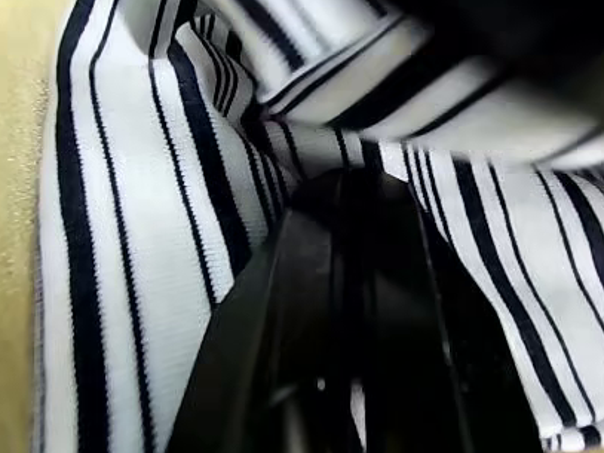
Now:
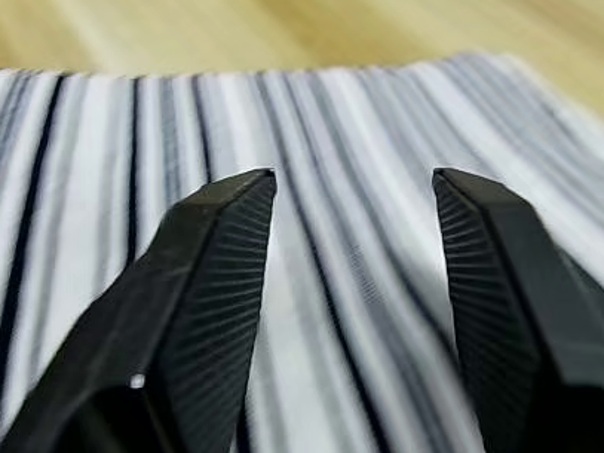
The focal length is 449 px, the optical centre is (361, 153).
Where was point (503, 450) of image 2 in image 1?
on the gripper
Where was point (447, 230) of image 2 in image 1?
on the gripper
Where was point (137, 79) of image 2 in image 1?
moved
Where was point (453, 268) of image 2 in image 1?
on the gripper
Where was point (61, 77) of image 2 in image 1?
moved
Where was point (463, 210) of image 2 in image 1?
on the gripper
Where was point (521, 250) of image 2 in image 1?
on the gripper
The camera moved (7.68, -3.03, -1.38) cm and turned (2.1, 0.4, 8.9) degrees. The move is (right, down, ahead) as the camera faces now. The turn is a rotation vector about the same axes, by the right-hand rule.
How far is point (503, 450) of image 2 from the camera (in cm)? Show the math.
Same point in image 1: it moves with the camera, so can't triangulate
Estimated depth ≈ 6.2 cm
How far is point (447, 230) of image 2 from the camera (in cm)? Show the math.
Same point in image 1: it moves with the camera, so can't triangulate
Estimated depth ≈ 9.0 cm
